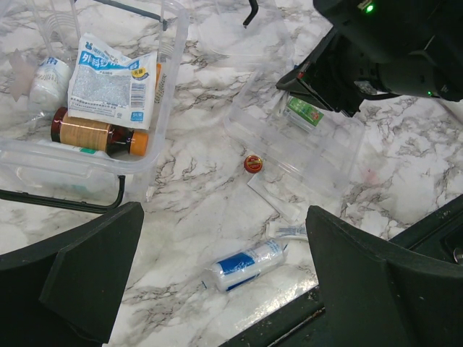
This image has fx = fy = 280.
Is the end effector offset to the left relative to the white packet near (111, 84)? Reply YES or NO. NO
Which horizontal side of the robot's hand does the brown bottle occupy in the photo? Left
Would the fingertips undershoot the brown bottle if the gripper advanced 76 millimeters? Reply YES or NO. YES
